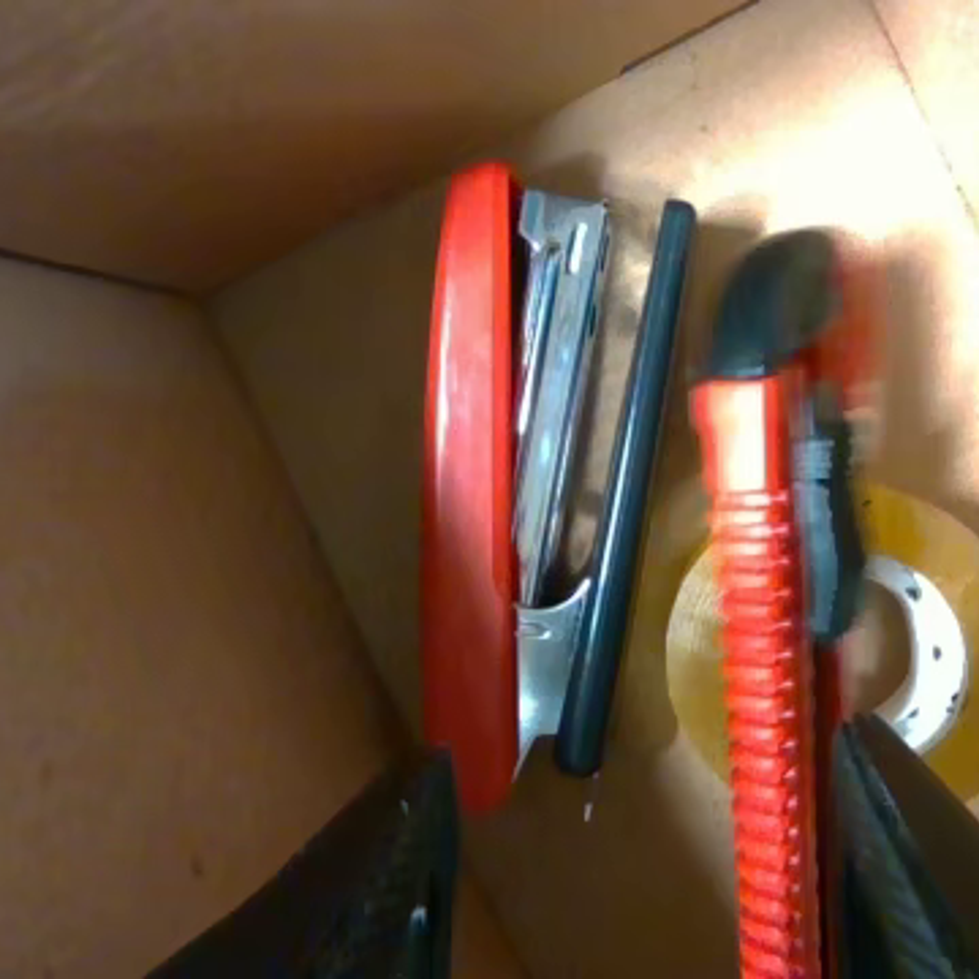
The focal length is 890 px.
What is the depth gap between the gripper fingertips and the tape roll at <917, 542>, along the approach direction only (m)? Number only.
0.049
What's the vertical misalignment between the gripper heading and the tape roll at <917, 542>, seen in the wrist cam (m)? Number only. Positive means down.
-0.006
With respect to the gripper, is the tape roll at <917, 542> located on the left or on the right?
right
